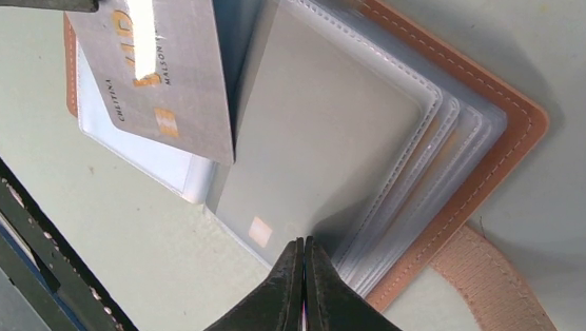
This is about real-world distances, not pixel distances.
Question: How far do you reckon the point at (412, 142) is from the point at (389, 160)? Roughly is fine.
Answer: 9 millimetres

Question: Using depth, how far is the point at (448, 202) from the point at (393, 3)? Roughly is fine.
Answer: 56 millimetres

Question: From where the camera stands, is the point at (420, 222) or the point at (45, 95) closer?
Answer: the point at (420, 222)

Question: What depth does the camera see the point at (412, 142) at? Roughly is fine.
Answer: 114 millimetres

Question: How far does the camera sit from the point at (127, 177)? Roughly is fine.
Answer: 233 millimetres

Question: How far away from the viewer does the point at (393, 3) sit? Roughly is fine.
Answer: 123 millimetres

